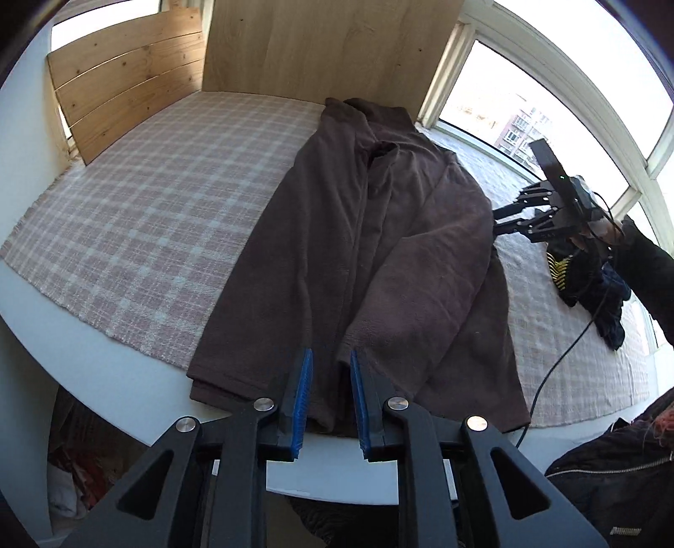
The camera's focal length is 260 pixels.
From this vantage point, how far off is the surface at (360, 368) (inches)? 3.8 in
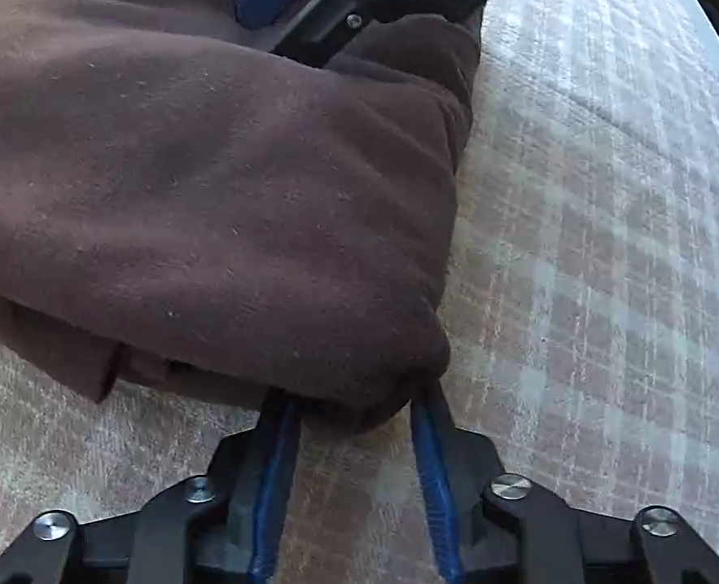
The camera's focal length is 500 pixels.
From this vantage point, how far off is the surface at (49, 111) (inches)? 4.3 in
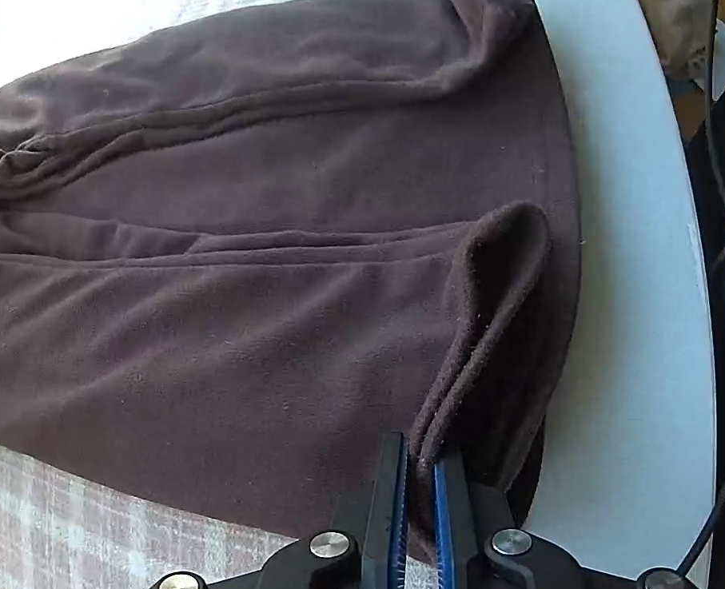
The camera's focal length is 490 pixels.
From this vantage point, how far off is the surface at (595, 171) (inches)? 7.4 in
